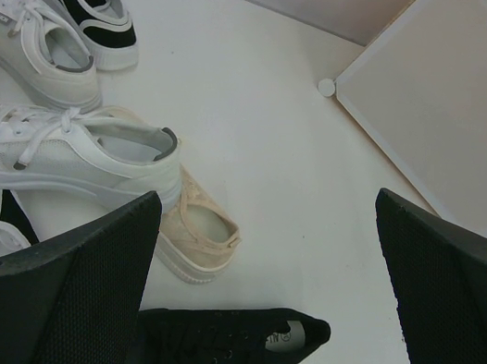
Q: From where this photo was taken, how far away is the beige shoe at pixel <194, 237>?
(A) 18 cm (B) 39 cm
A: (B)
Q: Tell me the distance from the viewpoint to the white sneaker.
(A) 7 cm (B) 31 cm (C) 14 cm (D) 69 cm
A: (B)
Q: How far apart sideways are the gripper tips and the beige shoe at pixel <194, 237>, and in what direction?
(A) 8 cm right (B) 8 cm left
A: (B)
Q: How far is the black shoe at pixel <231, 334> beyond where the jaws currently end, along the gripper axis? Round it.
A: 1 cm
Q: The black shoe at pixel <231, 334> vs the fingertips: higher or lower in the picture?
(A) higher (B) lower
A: (B)
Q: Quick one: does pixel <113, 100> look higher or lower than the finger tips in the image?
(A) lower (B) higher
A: (B)
